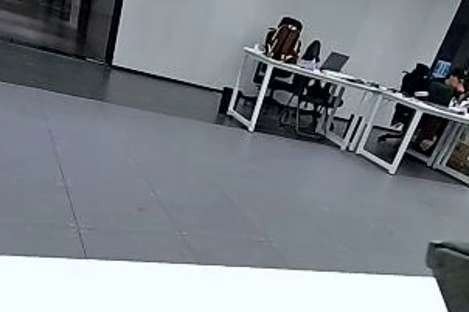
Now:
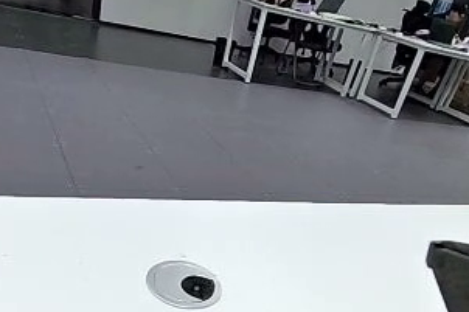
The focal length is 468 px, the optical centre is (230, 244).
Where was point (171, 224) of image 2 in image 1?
[179, 289]
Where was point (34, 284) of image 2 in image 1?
out of view
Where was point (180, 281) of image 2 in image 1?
out of view
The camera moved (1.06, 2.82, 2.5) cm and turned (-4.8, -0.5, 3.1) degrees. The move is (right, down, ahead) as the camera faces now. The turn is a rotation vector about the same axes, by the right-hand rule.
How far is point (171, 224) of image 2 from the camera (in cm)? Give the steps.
Match in image 1: (179, 289)
Lens distortion: small
Corrected for the turn = (179, 289) rotated by (4.8, 0.5, -3.1) degrees = (185, 252)
Shift in y = 252 − 224 = 28 px
Pixels from centre = 252 − 244 = 8 px
Depth = (focal length × move down − pixels from centre × move ahead) / shift = (468 × 2.82 − 8 × 2.5) / 28 = (1319.76 − 20) / 28 = 1299.76 / 28 = 46.4 cm
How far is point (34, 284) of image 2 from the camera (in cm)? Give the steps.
Match in image 1: out of view, so can't triangulate
Depth by eye ≈ 33.4 cm
